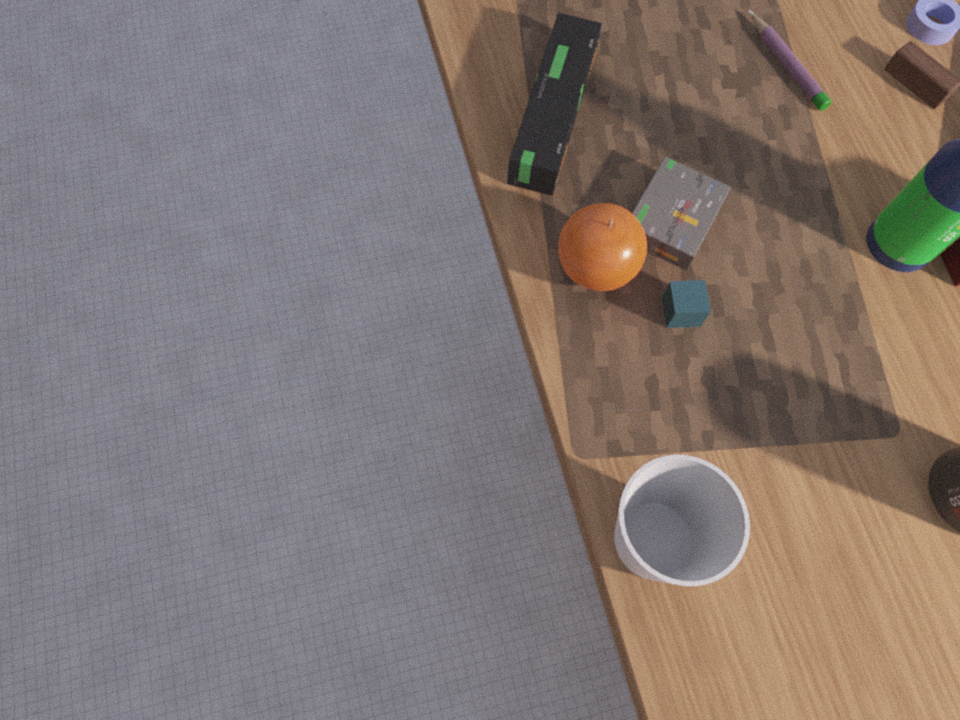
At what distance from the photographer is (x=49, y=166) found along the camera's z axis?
1.506 metres

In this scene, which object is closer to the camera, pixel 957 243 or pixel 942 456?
pixel 942 456

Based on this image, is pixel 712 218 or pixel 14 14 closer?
pixel 712 218

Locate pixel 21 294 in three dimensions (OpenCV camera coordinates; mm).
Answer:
(-825, -118, 1403)

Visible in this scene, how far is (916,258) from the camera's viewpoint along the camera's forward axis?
2.303ft

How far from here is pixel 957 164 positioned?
615 millimetres

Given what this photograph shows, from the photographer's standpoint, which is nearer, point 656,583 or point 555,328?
point 656,583

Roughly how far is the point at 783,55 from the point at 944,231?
0.264m

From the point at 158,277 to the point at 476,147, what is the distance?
879mm

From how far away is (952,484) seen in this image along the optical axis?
2.009 feet

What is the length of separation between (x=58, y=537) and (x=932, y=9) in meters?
1.396

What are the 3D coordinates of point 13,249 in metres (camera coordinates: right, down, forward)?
(-0.860, -0.204, 1.437)

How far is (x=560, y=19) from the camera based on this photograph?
0.778 meters

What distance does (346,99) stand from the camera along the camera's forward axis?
5.190ft

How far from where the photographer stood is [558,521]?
4.182ft

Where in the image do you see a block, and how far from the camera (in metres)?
(922, 74), 0.783 metres

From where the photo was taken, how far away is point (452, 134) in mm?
1556

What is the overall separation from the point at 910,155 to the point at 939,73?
0.291 feet
